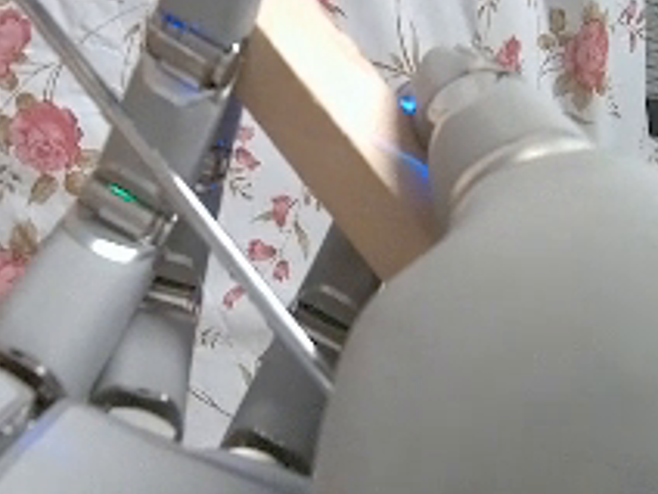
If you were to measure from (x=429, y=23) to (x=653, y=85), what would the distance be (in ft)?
3.802

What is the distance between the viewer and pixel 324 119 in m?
0.119

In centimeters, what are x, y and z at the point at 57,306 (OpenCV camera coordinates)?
(-4.0, 0.8, 9.8)

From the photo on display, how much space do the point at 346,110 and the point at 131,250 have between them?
0.042 m

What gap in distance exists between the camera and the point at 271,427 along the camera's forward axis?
12.4 cm

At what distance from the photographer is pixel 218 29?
0.110 m

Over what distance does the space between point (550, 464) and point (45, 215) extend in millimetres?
511

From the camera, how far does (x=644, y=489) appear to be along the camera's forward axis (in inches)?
1.98

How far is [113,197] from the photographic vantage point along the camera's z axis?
111 millimetres

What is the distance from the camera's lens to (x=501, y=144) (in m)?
0.095

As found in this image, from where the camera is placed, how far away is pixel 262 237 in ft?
1.980

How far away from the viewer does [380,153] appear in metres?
0.119

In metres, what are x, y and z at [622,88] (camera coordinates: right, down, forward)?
(0.305, -0.151, 0.759)

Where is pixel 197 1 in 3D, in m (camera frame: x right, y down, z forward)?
(-0.021, -0.035, 0.108)

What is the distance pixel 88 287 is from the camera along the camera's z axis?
0.102 m
